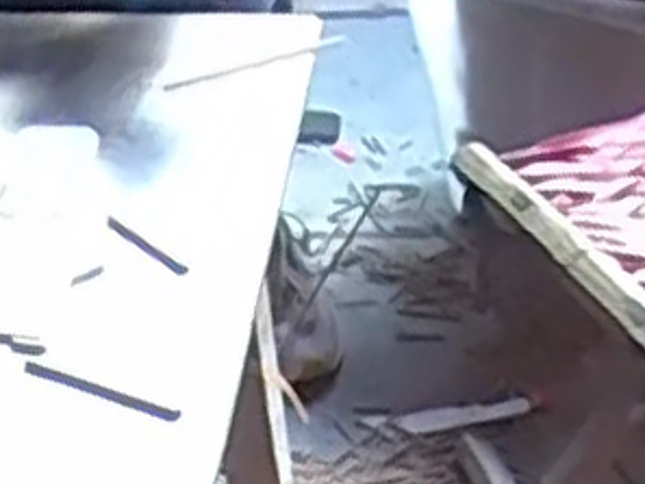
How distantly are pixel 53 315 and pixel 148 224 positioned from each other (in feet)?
0.266

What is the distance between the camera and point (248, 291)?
66.4cm

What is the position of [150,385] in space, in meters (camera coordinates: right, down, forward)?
(-0.077, 0.064, 0.620)

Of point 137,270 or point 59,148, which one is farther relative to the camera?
point 59,148

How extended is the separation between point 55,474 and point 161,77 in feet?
1.090

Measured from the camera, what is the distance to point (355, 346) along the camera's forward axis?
130.1cm

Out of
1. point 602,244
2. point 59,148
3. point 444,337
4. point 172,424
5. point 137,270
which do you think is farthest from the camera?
point 444,337

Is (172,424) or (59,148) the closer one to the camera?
(172,424)

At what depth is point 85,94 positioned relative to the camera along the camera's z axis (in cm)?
84.4

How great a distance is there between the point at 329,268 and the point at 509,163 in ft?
1.349

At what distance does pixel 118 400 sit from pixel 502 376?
0.711 m

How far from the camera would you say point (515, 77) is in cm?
126.6

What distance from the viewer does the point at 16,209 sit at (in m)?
0.737

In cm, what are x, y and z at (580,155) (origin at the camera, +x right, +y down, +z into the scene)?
(17.8, -5.9, 97.7)

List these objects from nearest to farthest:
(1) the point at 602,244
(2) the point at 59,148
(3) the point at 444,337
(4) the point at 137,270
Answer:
(4) the point at 137,270
(2) the point at 59,148
(1) the point at 602,244
(3) the point at 444,337

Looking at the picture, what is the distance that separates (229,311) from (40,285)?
0.351 ft

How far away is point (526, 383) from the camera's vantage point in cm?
128.3

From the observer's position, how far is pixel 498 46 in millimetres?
1255

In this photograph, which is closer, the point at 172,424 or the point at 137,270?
the point at 172,424

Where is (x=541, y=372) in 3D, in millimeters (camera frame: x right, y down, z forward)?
(200, 119, 1277)

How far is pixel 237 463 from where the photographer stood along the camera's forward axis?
1.012m

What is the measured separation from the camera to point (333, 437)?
1189 mm

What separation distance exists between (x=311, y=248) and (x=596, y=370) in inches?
11.76
